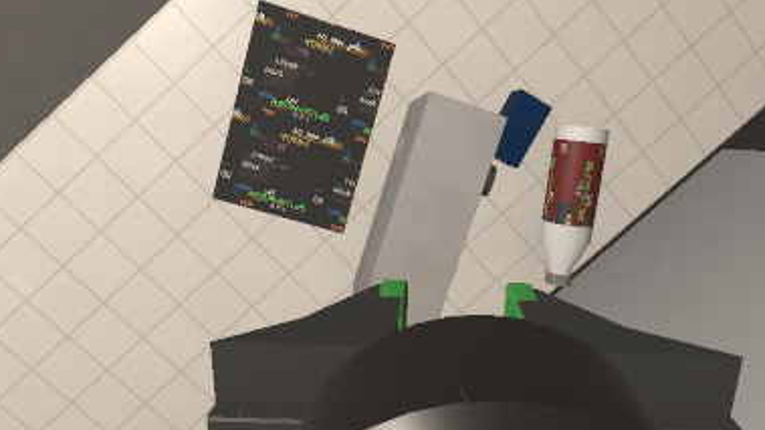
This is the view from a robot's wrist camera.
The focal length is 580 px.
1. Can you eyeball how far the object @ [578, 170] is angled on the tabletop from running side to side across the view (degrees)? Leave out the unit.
84
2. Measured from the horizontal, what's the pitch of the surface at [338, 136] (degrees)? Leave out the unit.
0
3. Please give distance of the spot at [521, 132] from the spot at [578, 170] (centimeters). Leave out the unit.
7.2
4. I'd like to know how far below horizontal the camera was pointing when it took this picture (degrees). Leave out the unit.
81
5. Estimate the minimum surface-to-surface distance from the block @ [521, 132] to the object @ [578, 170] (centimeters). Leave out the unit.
1.8
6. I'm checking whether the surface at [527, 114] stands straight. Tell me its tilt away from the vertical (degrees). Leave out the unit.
90
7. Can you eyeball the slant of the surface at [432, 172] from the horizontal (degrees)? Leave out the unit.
0
